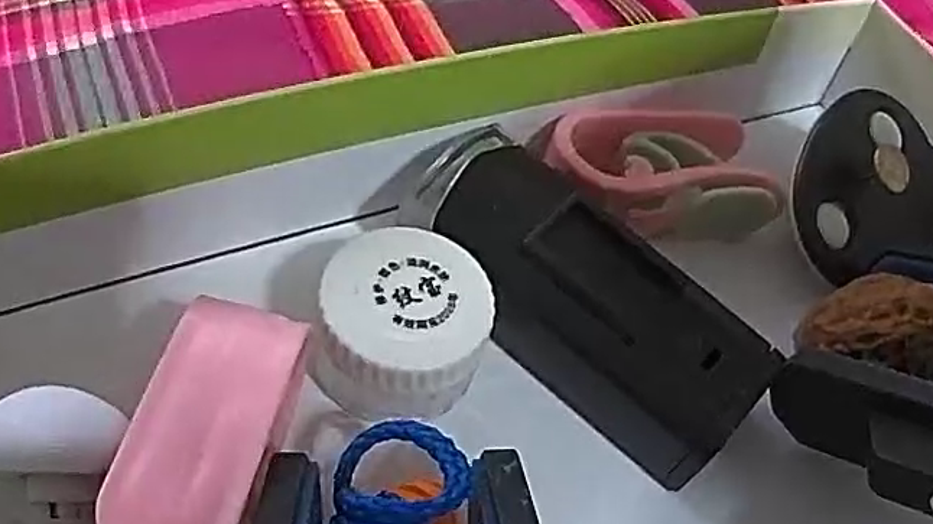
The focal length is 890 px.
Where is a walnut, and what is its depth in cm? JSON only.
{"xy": [900, 324], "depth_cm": 13.4}
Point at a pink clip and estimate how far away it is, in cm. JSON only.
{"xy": [218, 403], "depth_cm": 11.3}
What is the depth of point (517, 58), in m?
0.148
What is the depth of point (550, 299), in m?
0.136
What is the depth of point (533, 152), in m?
0.165
